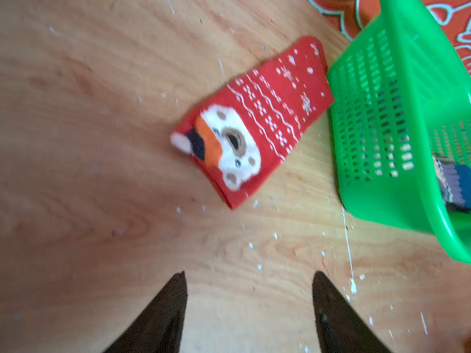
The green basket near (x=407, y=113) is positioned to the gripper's right.
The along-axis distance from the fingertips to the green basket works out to 0.09 m.
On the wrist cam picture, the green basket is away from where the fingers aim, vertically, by 0.06 m up.
